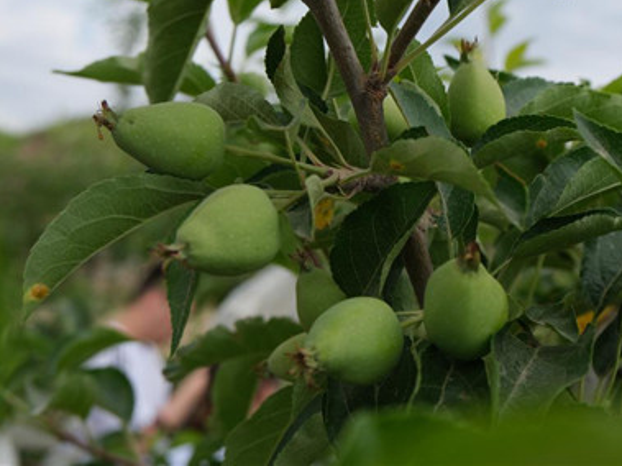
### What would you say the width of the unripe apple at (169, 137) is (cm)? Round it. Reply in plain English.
Approximately 2 centimetres.

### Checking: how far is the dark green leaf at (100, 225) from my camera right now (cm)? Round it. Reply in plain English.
Roughly 47 centimetres.

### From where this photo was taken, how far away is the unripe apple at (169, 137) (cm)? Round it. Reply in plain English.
The depth is 43 centimetres.

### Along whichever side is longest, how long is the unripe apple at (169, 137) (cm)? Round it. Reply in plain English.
It's 4 centimetres long.

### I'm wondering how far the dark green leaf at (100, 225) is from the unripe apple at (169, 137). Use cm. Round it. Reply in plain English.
I'd say 5 centimetres.

